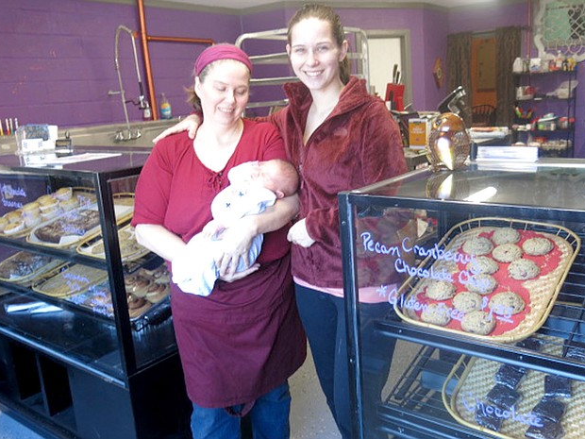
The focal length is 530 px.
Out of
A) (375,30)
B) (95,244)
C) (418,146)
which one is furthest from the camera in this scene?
(375,30)

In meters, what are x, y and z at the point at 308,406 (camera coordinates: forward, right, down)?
(2.56, 0.08, 0.90)

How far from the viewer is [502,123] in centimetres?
827

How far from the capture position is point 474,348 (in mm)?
1175

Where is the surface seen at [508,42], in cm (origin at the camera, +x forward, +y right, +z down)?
(798, 326, -267)

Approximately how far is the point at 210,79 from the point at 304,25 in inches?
12.3

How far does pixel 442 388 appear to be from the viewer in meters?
1.38

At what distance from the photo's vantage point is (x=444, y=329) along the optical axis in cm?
125

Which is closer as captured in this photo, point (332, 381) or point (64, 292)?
point (332, 381)

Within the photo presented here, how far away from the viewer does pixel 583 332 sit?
4.07 feet

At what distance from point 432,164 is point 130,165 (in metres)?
1.00

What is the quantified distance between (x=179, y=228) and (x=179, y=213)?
5cm

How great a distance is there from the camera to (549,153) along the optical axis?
25.2ft

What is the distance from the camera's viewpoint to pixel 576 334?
1.20 meters

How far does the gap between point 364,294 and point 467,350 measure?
272 mm

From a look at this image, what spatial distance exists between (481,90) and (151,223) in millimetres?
8421

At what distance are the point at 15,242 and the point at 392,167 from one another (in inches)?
65.3

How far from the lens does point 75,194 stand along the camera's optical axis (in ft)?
6.88

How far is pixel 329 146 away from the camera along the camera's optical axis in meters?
1.53

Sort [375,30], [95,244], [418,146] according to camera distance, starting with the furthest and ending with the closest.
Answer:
1. [375,30]
2. [418,146]
3. [95,244]

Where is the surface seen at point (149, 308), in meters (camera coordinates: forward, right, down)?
(2.12, -0.57, 0.35)

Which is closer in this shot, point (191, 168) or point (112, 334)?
point (191, 168)
